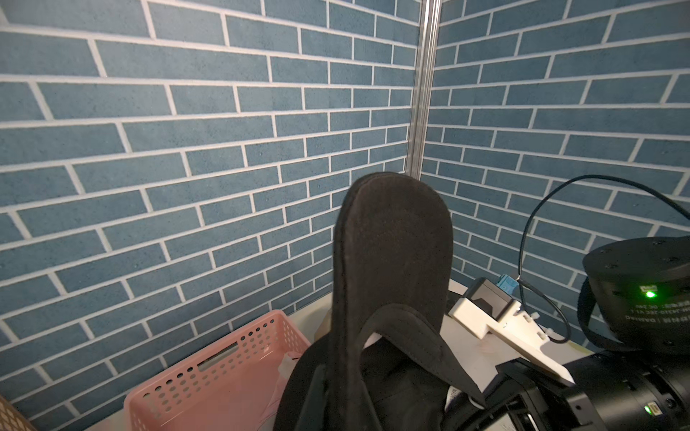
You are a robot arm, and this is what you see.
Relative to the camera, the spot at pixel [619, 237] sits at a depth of 43.4 centimeters.
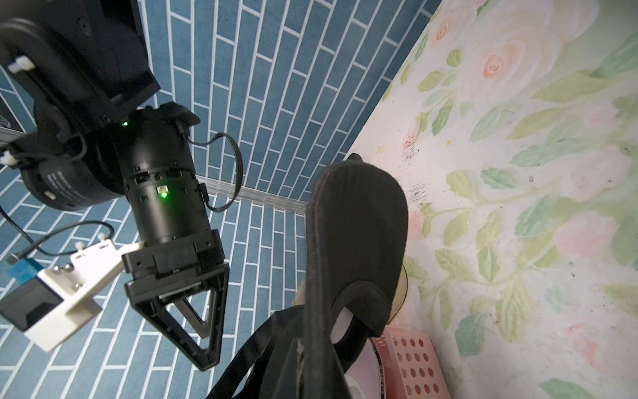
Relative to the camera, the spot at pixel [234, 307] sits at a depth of 58.4 centimeters.
